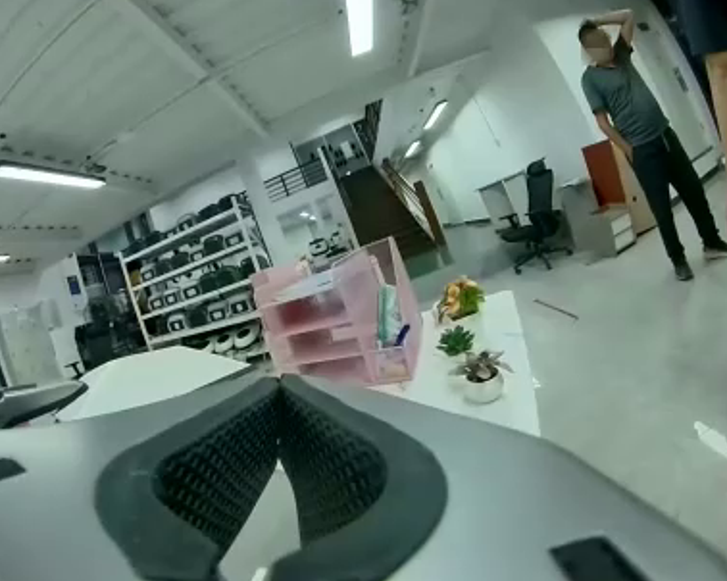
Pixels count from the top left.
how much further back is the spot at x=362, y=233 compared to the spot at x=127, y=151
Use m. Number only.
2.83
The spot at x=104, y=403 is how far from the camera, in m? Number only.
0.18
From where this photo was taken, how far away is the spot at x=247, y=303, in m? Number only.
3.34
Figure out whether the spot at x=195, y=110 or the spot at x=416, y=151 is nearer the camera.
spot at x=195, y=110
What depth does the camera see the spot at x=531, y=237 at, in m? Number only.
3.10
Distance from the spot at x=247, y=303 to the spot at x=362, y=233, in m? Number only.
2.52
